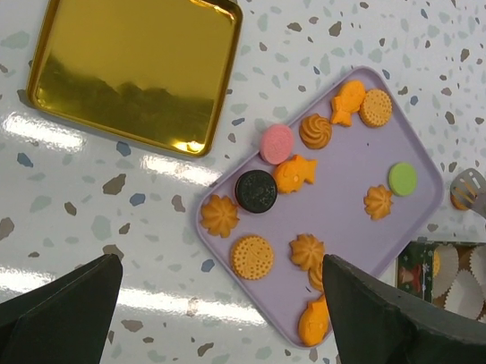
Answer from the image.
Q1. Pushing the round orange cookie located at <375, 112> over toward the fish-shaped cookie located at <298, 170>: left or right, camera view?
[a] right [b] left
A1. b

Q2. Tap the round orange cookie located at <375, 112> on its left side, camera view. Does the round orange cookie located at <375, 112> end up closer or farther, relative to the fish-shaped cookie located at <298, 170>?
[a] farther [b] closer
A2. a

